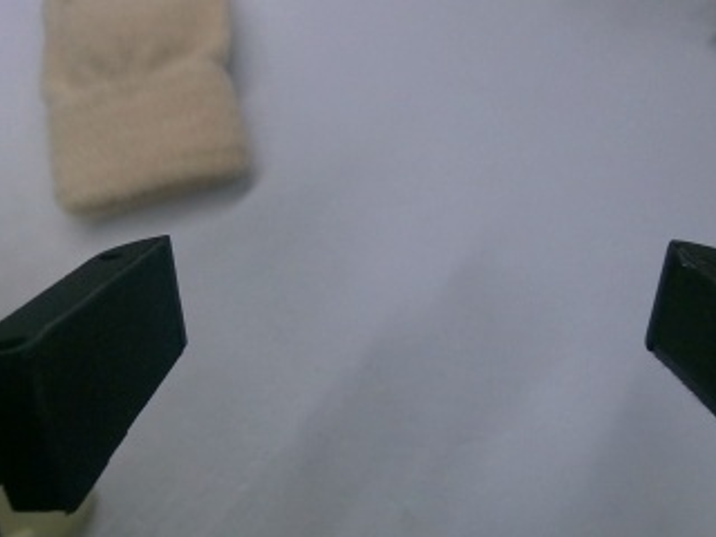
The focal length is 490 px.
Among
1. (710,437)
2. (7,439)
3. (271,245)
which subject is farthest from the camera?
(271,245)

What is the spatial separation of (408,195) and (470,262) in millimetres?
38

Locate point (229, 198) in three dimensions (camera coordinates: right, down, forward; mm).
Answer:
(-51, -28, 196)

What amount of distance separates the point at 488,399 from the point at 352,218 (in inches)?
3.28

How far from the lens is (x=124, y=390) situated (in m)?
0.071

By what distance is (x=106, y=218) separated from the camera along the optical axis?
0.196 metres

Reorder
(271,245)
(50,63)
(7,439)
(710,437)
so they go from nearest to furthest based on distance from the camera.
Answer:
(7,439), (710,437), (271,245), (50,63)

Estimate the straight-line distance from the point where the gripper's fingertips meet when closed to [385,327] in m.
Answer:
0.059

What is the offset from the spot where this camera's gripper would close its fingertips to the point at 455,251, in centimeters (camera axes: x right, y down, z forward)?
(2.0, -0.8, 6.8)

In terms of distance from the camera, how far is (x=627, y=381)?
0.496ft

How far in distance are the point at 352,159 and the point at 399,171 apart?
0.020 metres

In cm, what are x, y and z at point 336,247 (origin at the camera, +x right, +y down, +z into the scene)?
(-0.8, -0.8, 18.3)

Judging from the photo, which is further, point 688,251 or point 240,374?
point 240,374

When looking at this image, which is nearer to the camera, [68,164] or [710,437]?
[710,437]

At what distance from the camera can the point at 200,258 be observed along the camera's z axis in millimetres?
185

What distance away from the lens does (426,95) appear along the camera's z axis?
0.708 feet

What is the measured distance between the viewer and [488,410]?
5.92 inches

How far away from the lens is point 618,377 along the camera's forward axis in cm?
15.2

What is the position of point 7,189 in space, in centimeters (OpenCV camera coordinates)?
(-14.4, -3.3, 20.7)

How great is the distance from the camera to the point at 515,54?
0.223 m

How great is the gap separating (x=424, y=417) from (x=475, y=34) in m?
0.183

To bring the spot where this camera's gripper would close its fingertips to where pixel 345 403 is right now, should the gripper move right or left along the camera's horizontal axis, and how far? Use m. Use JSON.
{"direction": "left", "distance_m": 0.020}

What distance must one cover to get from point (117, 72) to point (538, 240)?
0.585ft

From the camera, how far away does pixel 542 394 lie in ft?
0.496

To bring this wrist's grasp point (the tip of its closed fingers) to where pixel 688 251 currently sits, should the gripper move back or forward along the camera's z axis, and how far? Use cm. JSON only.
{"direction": "back", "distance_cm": 3.6}

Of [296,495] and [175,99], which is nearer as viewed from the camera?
[296,495]

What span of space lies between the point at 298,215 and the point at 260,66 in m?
0.088
